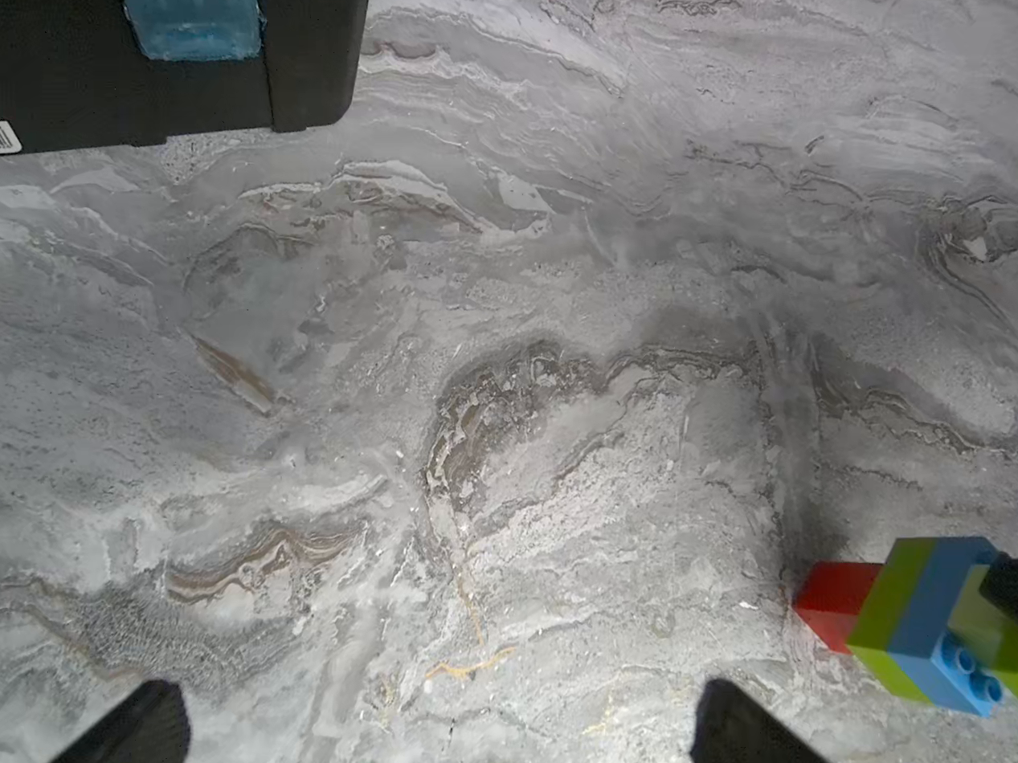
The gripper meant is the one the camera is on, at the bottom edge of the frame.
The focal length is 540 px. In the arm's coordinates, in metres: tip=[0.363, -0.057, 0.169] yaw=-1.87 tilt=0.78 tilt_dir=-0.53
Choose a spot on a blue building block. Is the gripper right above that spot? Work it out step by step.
Blue building block: at (934, 620)
Going straight down, the gripper lands at: (364, 630)
Offset right in the picture ≈ 0.232 m
Offset up in the picture ≈ 0.005 m
Picture right, in the arm's axes = (cos(yaw), sin(yaw)) = (cos(-1.87), sin(-1.87)) = (-0.295, -0.956)
Picture up, in the arm's axes = (-sin(yaw), cos(yaw)) = (0.956, -0.295)
Move = offset right * picture right + offset up * picture up = 0.232 * (-0.295, -0.956) + 0.005 * (0.956, -0.295) = (-0.064, -0.223) m
Goal = tip + move = (0.363, -0.057) + (-0.064, -0.223) = (0.299, -0.280) m
Distance to move = sqrt((-0.064)^2 + (-0.223)^2) = 0.232 m
Lined up (within 0.02 m)? 0.232 >= 0.02, so no
